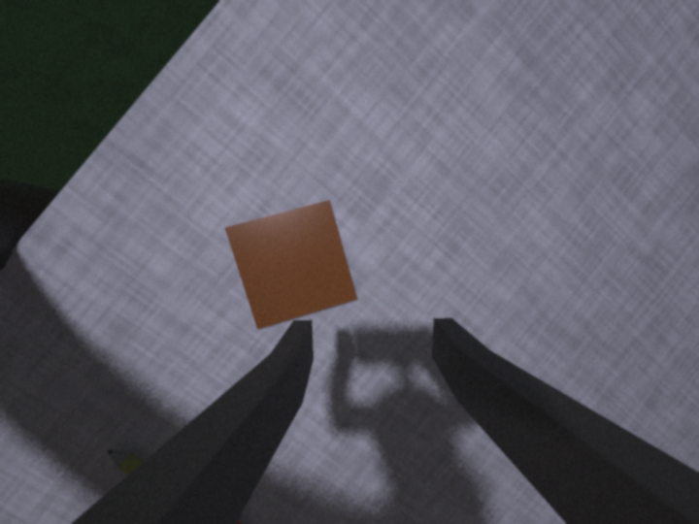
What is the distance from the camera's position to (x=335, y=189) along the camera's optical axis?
0.216 metres

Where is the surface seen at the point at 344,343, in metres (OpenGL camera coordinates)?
(-0.005, -0.070, -0.226)

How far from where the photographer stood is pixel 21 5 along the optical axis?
359 millimetres

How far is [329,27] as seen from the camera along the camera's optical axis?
0.680ft

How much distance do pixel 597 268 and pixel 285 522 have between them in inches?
14.32

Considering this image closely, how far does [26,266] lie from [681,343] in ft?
1.897

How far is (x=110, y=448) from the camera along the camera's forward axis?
8.30 inches

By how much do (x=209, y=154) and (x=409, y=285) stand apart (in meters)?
0.192

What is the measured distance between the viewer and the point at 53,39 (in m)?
0.409

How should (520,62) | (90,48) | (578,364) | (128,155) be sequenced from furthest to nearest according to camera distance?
(90,48) > (578,364) > (520,62) > (128,155)

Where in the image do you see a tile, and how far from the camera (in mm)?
[291,263], 213 mm

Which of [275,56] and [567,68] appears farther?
[567,68]

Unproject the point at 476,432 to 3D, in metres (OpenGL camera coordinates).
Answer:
(0.117, -0.158, -0.245)

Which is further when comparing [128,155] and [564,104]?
[564,104]

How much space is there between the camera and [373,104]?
0.215 m

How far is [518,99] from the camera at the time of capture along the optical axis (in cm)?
22.8

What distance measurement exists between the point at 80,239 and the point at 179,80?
0.462 feet

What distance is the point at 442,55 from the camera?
218 millimetres
